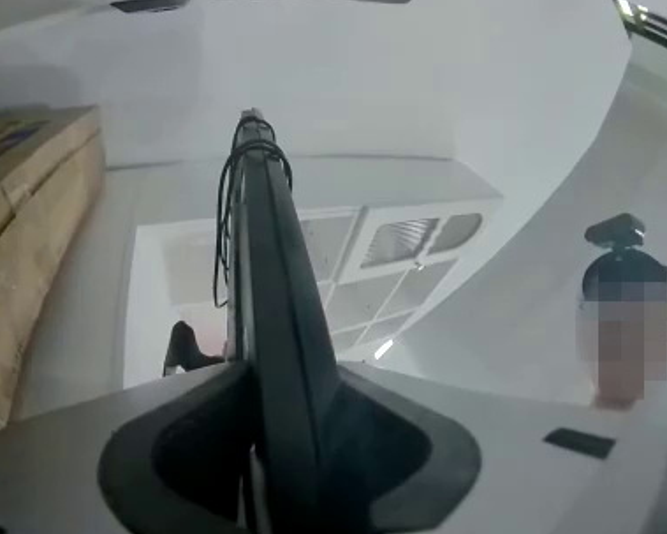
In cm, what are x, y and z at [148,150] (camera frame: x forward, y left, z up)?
(50.8, 44.2, 27.9)

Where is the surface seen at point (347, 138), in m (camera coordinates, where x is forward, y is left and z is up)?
(0.743, -0.051, 0.381)

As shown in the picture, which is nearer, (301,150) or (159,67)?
(159,67)

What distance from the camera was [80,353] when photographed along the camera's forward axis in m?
0.237

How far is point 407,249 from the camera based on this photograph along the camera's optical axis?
33.92 inches

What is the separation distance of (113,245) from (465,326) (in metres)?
5.851

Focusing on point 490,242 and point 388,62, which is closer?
point 388,62

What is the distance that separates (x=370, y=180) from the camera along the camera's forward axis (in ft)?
2.390

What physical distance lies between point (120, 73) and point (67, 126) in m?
0.250

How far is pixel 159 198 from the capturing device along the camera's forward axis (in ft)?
1.508

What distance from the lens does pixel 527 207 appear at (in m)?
1.741

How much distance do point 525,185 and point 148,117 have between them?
192.6 centimetres

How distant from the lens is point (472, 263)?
2.010 metres

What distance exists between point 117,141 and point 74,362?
50.8 cm

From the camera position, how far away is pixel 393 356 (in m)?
5.745

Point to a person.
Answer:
(636,311)

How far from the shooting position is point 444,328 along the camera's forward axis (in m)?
5.460
